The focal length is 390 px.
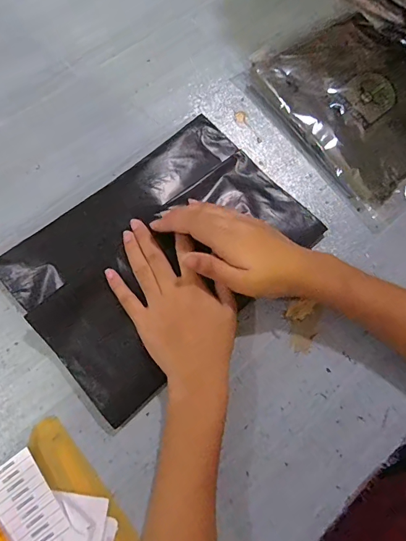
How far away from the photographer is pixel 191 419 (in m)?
0.333

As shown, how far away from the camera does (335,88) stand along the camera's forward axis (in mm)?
440

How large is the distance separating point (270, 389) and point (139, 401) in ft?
0.392

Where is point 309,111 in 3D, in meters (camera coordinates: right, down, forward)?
(0.123, -0.184, 0.438)

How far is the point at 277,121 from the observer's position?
44.5cm

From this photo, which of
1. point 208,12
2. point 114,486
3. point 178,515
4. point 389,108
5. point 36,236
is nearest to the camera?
point 178,515

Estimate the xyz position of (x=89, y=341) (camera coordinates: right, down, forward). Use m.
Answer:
(-0.102, 0.063, 0.367)

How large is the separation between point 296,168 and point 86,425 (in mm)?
336

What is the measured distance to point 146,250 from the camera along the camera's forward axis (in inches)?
14.71

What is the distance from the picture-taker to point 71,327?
36.6cm

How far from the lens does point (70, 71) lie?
0.459m

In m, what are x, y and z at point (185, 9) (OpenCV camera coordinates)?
(-0.023, -0.345, 0.491)

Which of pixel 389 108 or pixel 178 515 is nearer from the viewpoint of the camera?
pixel 178 515

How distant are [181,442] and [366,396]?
17.6cm

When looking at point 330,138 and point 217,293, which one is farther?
point 330,138

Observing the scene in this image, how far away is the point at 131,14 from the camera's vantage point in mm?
488

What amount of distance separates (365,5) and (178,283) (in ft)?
1.496

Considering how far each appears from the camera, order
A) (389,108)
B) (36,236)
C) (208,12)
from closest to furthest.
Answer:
1. (36,236)
2. (389,108)
3. (208,12)

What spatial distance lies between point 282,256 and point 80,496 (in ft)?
0.858

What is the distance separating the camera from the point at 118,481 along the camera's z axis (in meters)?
0.350

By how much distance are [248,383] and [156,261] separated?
14.1 centimetres

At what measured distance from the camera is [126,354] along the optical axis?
37.0cm

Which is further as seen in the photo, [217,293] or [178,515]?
[217,293]
